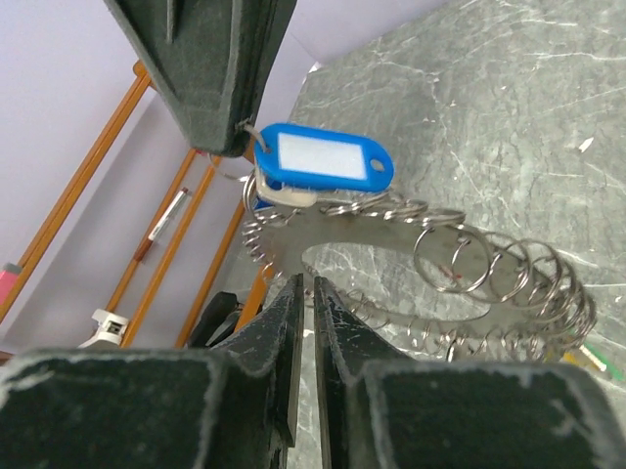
length estimate for the blue tag at (305, 156)	1.8 inches
camera-to-blue tag at (305, 156) distance	4.8 inches
